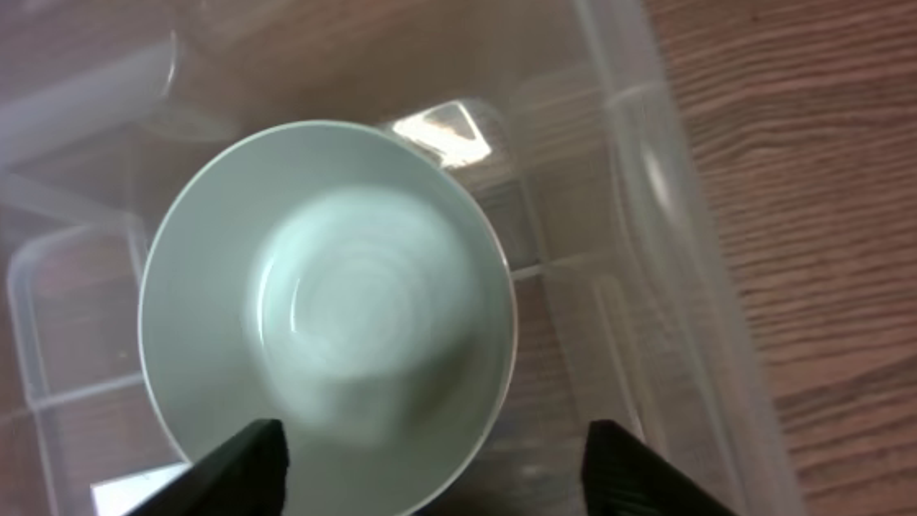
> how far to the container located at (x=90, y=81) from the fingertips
about 26.3 centimeters
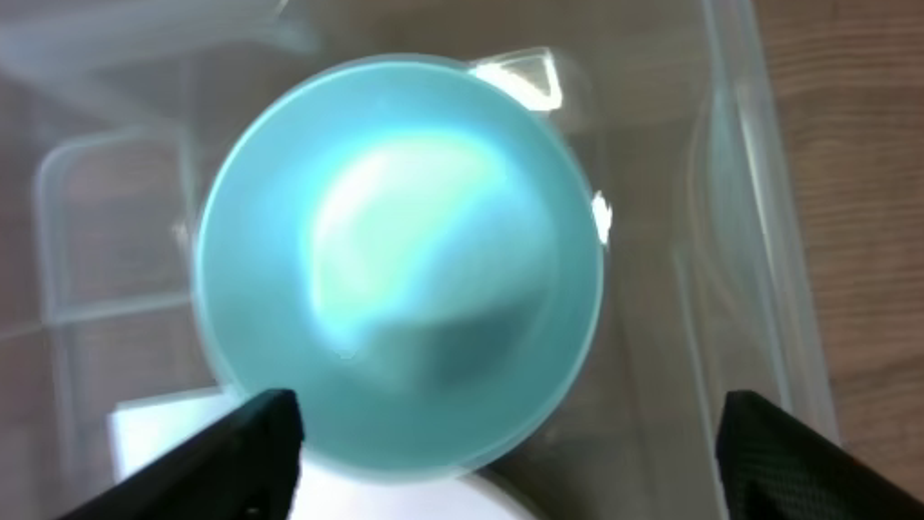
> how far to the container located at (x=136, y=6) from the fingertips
about 26.6 centimeters
